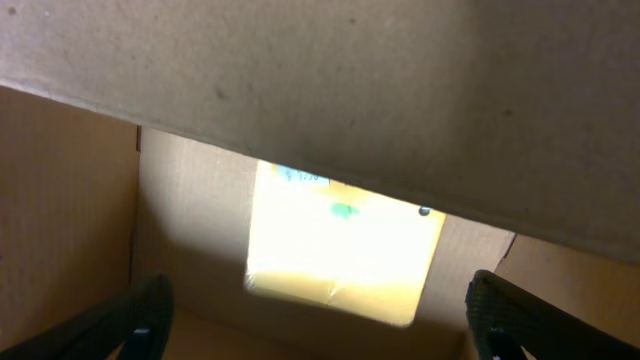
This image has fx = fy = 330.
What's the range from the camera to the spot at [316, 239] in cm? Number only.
15.3

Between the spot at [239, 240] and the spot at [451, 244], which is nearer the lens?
spot at [451, 244]

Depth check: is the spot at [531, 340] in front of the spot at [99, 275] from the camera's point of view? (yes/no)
yes

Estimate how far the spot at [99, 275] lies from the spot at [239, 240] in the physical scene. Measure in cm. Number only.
6.5

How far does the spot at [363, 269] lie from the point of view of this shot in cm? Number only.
15.2

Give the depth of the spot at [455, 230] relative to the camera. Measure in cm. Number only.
14.0

